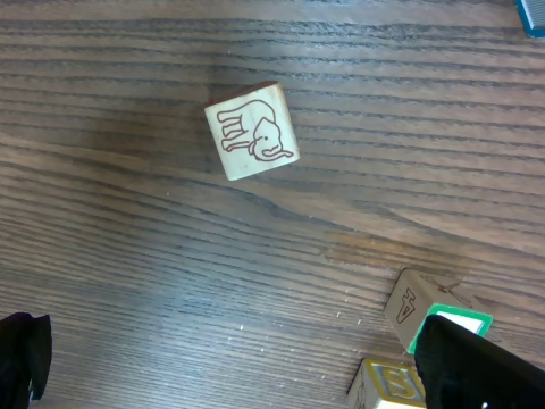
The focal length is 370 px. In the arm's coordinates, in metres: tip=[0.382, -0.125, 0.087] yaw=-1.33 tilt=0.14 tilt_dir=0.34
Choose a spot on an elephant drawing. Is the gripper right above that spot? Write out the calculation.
Elephant drawing: at (250, 133)
Going straight down, the gripper lands at: (220, 214)
Gap right in the image ≈ 0.011 m
Gap up in the image ≈ 0.044 m
Image right, in the arm's axes = (cos(yaw), sin(yaw)) = (cos(-1.33), sin(-1.33)) = (0.238, -0.971)
Image up, in the arm's axes = (-sin(yaw), cos(yaw)) = (0.971, 0.238)
Move = gap right × image right + gap up × image up = 0.011 × (0.238, -0.971) + 0.044 × (0.971, 0.238) = (0.045, 0.000) m
Target = tip + move = (0.382, -0.125) + (0.045, 0.000) = (0.427, -0.125) m
Distance to move = √(0.045² + 0.000²) = 0.045 m
Lined up (within 0.02 m)? 0.045 ≥ 0.02, so no
